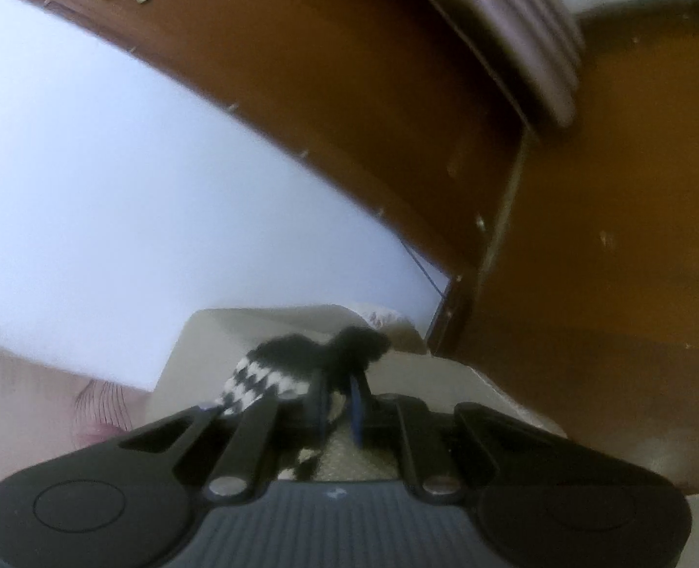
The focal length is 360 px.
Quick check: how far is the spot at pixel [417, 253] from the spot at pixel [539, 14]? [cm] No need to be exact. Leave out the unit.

67

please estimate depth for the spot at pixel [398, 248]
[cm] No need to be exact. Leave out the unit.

68

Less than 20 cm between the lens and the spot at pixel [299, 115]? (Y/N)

N.

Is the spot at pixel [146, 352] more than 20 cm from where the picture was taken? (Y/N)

Y.

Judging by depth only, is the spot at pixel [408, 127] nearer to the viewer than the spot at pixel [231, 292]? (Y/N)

N.

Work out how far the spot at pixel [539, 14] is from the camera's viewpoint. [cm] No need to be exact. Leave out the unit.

60

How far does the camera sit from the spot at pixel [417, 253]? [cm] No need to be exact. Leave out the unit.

70

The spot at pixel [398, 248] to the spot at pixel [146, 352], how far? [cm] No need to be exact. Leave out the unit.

46

